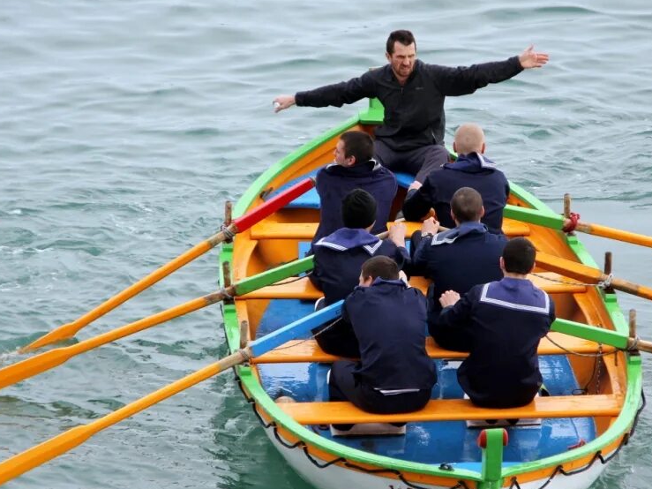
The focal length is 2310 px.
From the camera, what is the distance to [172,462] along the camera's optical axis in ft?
56.4

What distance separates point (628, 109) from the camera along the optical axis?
104ft

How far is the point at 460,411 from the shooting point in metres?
14.7

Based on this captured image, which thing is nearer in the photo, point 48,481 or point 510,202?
point 48,481

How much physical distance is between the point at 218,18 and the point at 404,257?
2371 centimetres

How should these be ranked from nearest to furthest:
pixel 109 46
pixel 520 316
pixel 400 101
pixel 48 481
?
1. pixel 520 316
2. pixel 48 481
3. pixel 400 101
4. pixel 109 46

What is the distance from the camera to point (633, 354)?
1584 centimetres

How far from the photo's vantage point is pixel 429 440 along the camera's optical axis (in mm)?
15636

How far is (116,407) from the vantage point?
18620 millimetres

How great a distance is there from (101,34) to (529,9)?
7488 millimetres

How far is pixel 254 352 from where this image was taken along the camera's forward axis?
1601 centimetres

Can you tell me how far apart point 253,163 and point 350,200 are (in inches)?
526

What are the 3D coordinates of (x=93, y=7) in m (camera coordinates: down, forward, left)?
(-4.12, 40.20, 4.05)

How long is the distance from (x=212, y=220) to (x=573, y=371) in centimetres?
894

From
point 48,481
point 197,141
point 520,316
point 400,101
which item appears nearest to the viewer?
point 520,316

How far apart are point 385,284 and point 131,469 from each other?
351cm

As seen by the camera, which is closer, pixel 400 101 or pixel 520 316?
pixel 520 316

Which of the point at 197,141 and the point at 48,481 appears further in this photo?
the point at 197,141

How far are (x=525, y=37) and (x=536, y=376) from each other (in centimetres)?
2322

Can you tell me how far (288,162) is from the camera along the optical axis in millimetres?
22395

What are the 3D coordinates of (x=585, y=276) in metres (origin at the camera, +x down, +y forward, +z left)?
(0.25, 17.93, -2.02)

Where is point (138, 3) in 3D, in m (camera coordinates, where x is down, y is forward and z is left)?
(-4.26, 40.81, 3.31)

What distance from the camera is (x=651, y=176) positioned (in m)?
27.3
